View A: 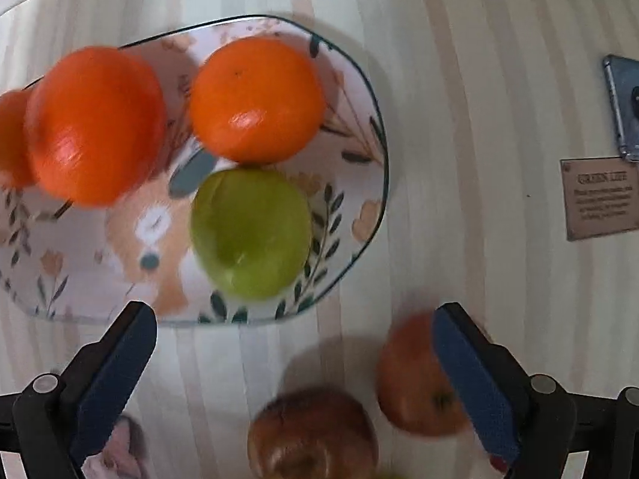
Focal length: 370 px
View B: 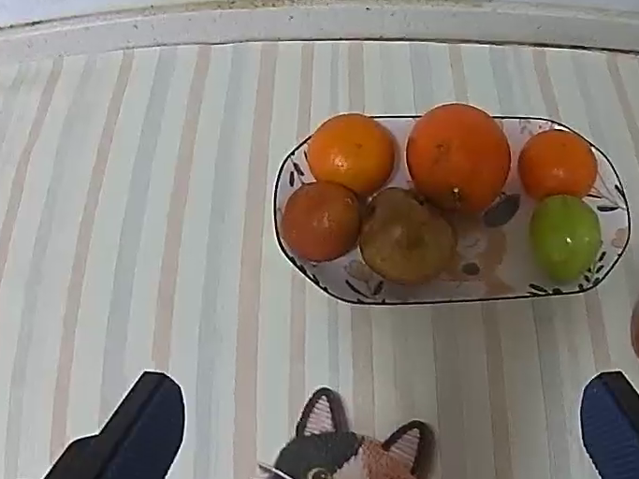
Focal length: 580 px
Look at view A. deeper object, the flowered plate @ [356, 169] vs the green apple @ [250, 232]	The flowered plate
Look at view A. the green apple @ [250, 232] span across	5.0 cm
